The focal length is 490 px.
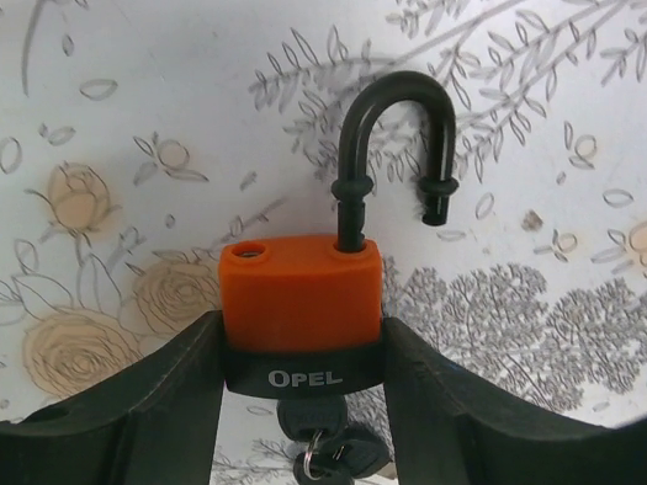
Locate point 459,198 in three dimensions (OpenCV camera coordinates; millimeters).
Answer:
(38, -12, 137)

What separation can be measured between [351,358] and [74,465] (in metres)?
0.085

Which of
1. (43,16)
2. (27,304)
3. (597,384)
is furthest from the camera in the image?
(597,384)

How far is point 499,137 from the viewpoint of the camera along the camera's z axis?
0.131 meters

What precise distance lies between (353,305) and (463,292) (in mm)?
46

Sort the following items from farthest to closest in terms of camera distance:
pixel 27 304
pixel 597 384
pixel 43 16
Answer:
pixel 597 384, pixel 27 304, pixel 43 16

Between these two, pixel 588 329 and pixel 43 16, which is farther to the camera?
pixel 588 329

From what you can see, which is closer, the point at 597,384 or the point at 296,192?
the point at 296,192

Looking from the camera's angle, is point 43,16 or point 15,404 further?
point 15,404

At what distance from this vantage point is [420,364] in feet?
0.334

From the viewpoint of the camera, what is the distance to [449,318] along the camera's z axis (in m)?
0.154

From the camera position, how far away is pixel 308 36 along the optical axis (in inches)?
4.64

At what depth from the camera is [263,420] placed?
0.167 meters

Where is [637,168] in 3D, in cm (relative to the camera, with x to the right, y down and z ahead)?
(8.7, -2.1, 13.7)

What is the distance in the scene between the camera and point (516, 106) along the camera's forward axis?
0.128 meters

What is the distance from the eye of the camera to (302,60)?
0.120 m

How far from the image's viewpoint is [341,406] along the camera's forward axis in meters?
0.146

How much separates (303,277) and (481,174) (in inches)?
2.29

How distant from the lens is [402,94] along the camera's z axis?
0.378 feet

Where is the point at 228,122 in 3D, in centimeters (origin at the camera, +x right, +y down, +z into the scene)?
(-2.4, -3.1, 12.5)

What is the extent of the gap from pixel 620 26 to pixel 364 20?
0.207 feet
